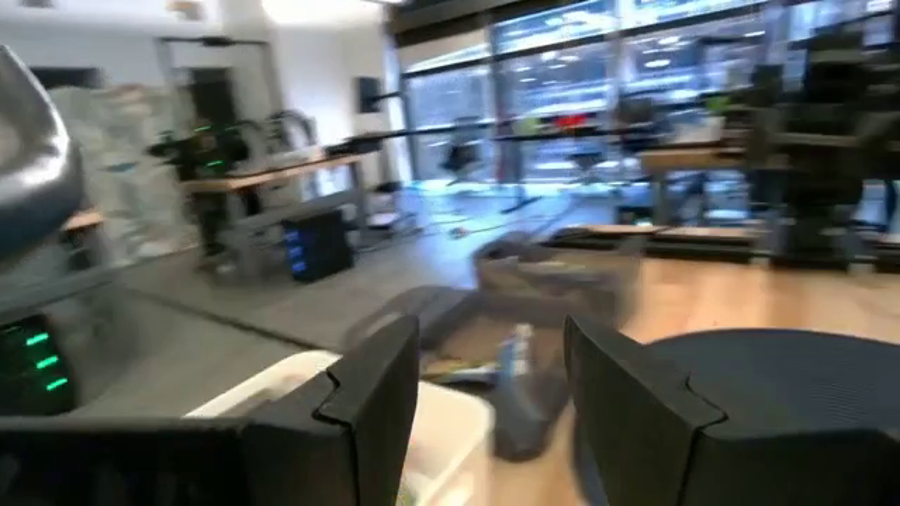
Input: How far must the end effector move forward until its tips are level with the blue bar @ 519,353?
Output: 26 cm.
Input: Where does the blue bar @ 519,353 sit, left or right, with respect to the gripper?
Output: Right.
Input: In the hand cam, gripper up or down to aim squarely at the blue bar @ 519,353?
Output: Down.
